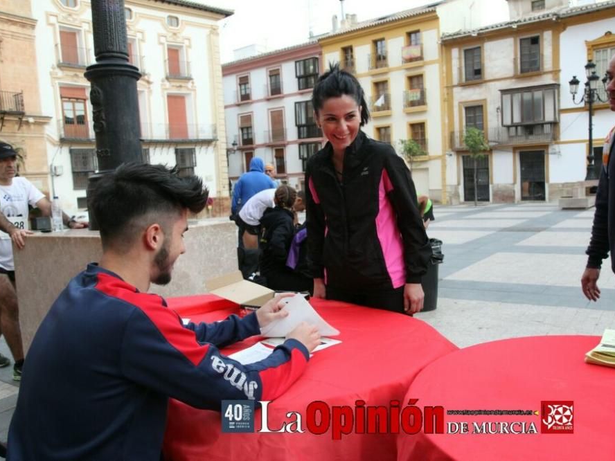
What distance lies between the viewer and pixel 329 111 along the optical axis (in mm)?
2112

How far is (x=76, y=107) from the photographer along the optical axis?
24701 mm

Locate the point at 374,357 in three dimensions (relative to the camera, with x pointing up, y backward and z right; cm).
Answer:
(-39, -157, 21)

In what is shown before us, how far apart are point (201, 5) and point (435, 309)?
27.2 meters

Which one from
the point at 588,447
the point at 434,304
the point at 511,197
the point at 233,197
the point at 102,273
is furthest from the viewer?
the point at 511,197

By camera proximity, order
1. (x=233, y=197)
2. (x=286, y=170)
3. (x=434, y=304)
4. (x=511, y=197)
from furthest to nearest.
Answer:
(x=286, y=170)
(x=511, y=197)
(x=233, y=197)
(x=434, y=304)

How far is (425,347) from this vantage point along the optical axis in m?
1.65

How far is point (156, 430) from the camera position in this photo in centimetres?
128

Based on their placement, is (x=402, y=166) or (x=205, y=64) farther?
(x=205, y=64)

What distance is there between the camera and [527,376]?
1.35m

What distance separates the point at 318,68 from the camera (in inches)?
1369

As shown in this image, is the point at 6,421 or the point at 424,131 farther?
the point at 424,131

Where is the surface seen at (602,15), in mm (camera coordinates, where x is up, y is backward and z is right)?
(10253, -24116, 14053)

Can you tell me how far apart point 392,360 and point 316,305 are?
28.9 inches

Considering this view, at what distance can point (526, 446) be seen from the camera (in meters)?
1.03

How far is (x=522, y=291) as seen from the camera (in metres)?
5.88

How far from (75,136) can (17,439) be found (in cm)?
2574

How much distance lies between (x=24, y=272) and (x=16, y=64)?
22.4 m

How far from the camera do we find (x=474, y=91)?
2857 centimetres

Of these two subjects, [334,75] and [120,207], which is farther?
[334,75]

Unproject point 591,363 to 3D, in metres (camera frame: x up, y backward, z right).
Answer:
(-0.37, -1.42, 0.80)

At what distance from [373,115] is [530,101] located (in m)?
9.28

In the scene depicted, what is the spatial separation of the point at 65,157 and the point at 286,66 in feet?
57.3
